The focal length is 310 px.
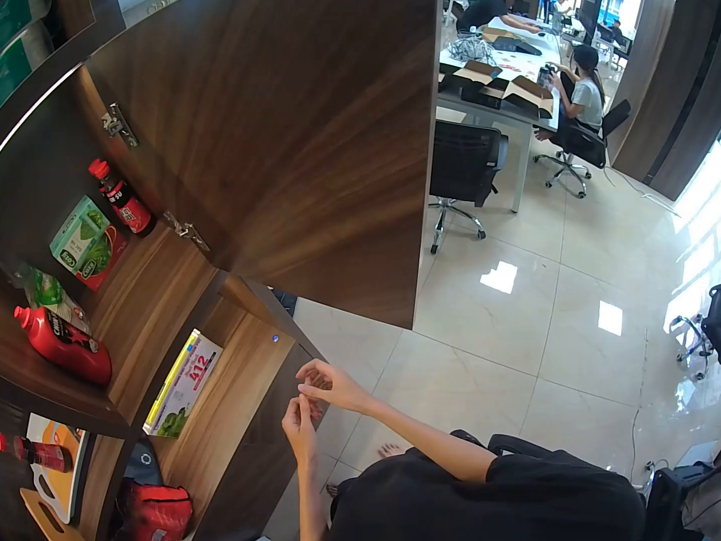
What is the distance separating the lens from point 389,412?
460 millimetres

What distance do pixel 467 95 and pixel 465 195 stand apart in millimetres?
666

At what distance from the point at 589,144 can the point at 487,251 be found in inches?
45.07

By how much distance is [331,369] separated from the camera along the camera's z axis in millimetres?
519

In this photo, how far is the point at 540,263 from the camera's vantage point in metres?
1.80

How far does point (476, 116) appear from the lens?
5.450 ft

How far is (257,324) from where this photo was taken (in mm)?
923

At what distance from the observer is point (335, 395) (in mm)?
487

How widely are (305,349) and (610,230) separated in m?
2.35

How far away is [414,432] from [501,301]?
149.6cm

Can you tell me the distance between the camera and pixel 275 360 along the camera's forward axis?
0.86m

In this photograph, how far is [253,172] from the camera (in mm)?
231

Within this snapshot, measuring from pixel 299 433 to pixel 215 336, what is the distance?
0.56 metres

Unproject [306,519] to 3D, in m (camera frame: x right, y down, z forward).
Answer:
(-0.102, 0.411, 0.379)

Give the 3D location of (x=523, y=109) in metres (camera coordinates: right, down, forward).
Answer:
(0.879, -0.890, 1.345)

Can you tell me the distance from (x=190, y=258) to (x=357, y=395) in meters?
0.40

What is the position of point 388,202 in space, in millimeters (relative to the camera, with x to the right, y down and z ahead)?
(20, -48, 213)

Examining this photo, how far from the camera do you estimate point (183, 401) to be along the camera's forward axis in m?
0.74
